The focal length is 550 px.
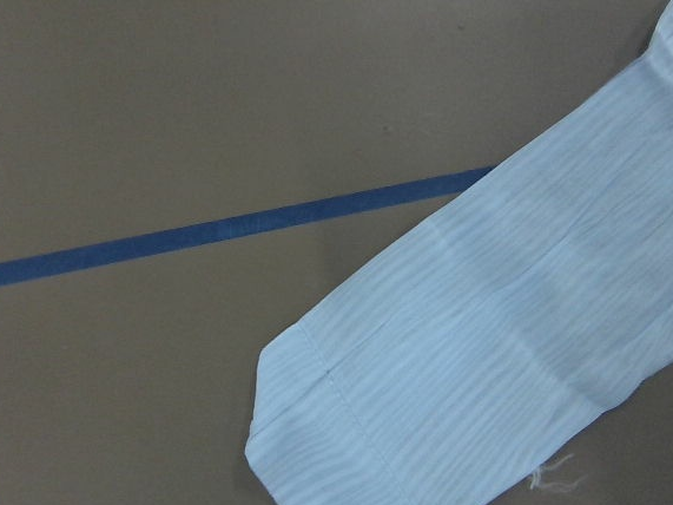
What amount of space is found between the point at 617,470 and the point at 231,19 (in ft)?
0.944

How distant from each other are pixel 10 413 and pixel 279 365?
114mm

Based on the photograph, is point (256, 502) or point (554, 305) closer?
point (256, 502)

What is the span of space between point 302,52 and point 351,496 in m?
0.208

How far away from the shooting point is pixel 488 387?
0.258 m

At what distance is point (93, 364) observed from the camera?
235 mm

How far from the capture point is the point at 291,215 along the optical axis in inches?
10.14

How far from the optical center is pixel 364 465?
242 mm

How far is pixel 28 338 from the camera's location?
0.232 metres

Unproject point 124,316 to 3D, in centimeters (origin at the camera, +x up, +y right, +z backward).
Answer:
(-2.8, -9.3, -23.9)

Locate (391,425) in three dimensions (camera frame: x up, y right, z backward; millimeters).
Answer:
(-77, 25, -247)

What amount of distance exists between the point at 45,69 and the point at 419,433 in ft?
0.781

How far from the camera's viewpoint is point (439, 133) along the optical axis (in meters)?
0.276

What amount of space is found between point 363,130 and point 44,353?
0.579 feet

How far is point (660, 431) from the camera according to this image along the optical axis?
0.274 metres

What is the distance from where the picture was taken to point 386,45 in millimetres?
277

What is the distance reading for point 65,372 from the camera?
232 millimetres

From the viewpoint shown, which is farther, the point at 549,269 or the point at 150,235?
the point at 549,269

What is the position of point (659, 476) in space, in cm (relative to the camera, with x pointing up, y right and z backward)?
(-10.9, 15.8, -27.1)

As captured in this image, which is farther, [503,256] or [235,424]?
[503,256]

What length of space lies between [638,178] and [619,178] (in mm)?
10
